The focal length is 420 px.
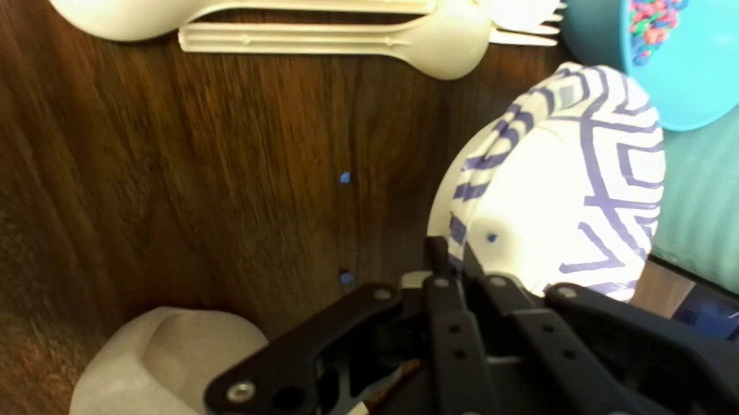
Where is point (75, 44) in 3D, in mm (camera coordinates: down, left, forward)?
(-58, 103, 147)

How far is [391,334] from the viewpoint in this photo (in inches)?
4.76

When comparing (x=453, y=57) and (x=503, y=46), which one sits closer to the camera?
(x=453, y=57)

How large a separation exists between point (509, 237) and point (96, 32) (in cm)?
18.1

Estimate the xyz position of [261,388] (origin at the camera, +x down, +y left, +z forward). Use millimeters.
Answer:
(36, 22, 85)

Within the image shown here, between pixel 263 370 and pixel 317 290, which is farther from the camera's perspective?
pixel 317 290

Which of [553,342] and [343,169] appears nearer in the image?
[553,342]

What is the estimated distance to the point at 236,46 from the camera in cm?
16.9

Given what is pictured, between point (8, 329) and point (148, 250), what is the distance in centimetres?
6.1

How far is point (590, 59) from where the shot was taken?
23.0 cm

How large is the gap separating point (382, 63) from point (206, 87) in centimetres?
8.2

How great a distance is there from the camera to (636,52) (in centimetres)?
27.0

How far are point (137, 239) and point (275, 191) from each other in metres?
0.063

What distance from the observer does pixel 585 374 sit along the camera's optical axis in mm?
81

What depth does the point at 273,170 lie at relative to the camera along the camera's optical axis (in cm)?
20.0

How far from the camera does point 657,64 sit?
0.278m

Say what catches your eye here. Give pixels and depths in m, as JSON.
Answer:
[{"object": "blue bowl", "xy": [693, 84], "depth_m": 0.265}, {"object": "white bowl", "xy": [577, 184], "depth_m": 0.197}]

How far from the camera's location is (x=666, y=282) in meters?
0.482
